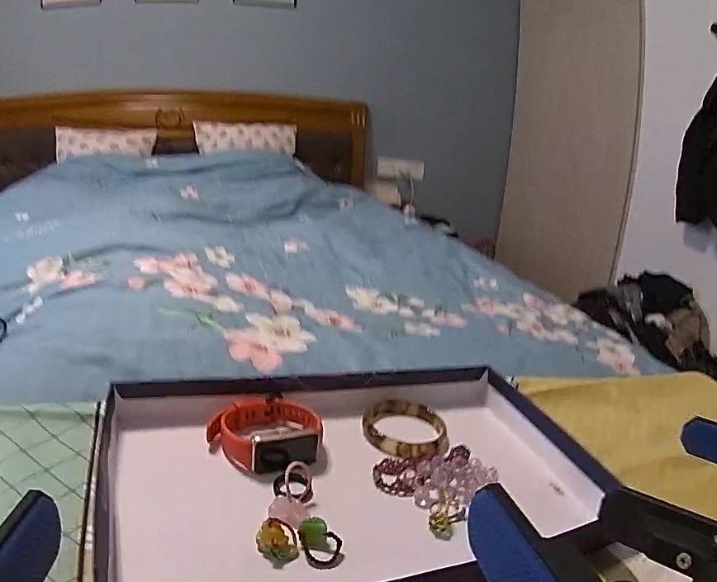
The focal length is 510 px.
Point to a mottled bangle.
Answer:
[405,428]

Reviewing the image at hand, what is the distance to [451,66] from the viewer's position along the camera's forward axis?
2.455 m

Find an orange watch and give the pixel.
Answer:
(258,425)

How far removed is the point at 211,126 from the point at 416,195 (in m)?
1.102

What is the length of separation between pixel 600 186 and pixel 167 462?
2234mm

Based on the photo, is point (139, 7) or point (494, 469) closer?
point (494, 469)

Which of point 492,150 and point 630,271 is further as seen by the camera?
point 492,150

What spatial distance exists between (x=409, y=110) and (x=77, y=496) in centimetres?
249.1

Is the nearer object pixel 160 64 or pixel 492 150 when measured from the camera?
pixel 160 64

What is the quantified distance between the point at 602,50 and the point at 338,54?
125.0cm

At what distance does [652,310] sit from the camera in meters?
1.572

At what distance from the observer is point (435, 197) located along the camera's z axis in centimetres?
265.4

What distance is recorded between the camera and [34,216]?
1.193 metres

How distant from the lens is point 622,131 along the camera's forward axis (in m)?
1.910

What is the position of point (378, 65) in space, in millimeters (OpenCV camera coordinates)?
(136, -1109, 2343)

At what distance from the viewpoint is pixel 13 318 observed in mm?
604

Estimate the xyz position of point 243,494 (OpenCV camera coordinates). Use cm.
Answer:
(-6.3, 11.4, 26.5)

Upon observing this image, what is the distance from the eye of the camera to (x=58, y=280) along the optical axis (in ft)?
2.280

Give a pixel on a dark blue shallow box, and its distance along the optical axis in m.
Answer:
(107, 518), 0.200 m

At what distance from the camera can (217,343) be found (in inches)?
22.02
